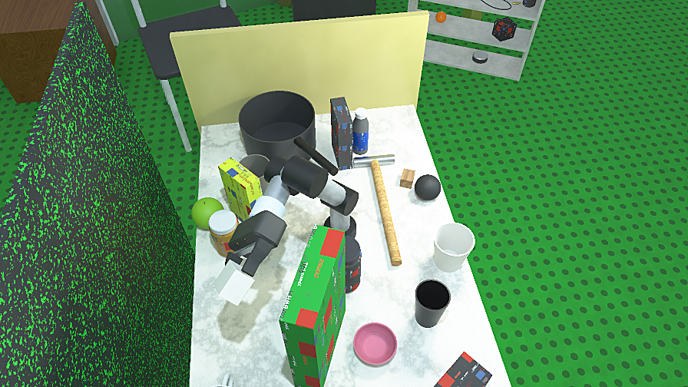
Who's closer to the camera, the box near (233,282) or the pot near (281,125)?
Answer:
box
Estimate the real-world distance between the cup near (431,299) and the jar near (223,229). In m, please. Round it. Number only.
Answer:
0.5
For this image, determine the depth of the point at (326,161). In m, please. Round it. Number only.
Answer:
1.2
